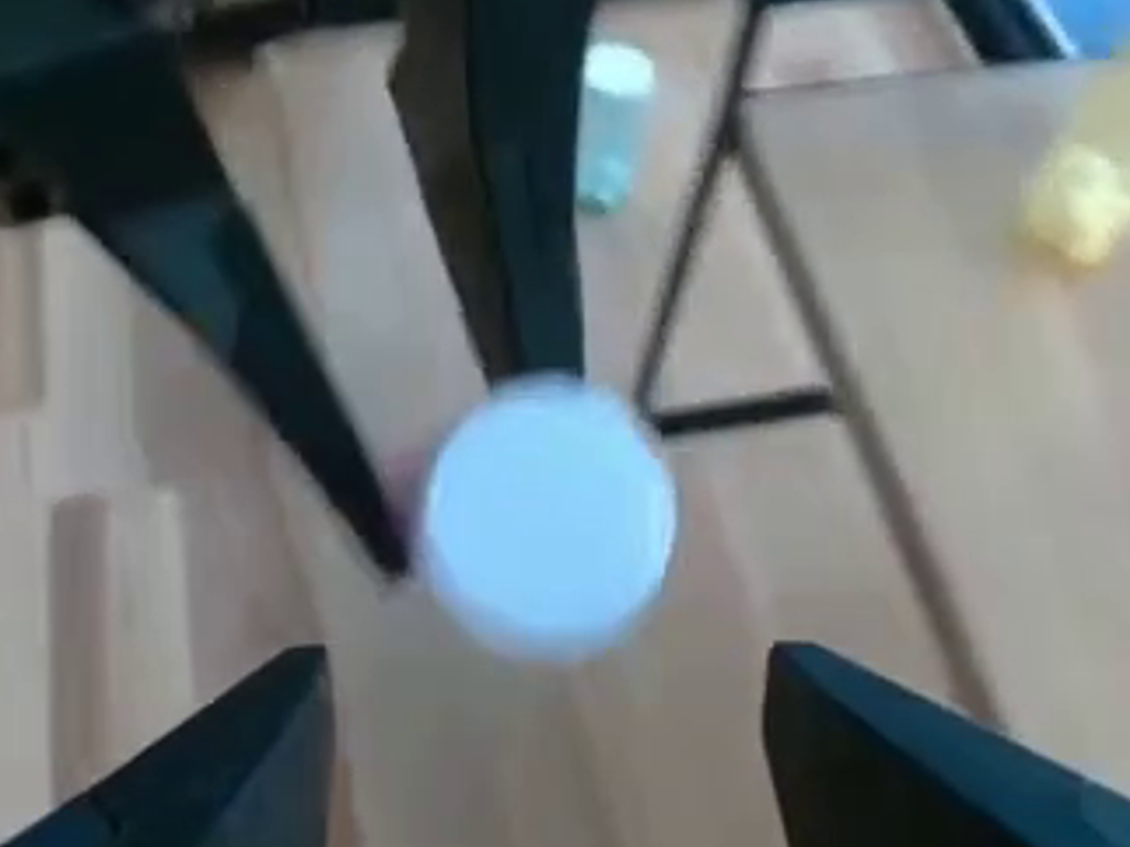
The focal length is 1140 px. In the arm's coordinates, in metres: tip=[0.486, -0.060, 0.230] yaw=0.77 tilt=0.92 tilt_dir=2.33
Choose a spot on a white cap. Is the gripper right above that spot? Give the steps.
White cap: pixel (551, 495)
Spot straight below the gripper: (569, 686)
Offset right in the picture ≈ -0.002 m
Offset up in the picture ≈ 0.012 m
Picture right, in the arm's axes = (cos(yaw), sin(yaw)) = (cos(0.77), sin(0.77)) = (0.718, 0.696)
Picture up, in the arm's axes = (-sin(yaw), cos(yaw)) = (-0.696, 0.718)
Move = offset right × picture right + offset up × picture up = -0.002 × (0.718, 0.696) + 0.012 × (-0.696, 0.718) = (-0.010, 0.007) m
Goal = tip + move = (0.486, -0.060) + (-0.010, 0.007) = (0.476, -0.053) m
Length of the move = √((-0.010)² + 0.007²) = 0.012 m
Lined up (within 0.02 m)? 0.012 < 0.02, so yes
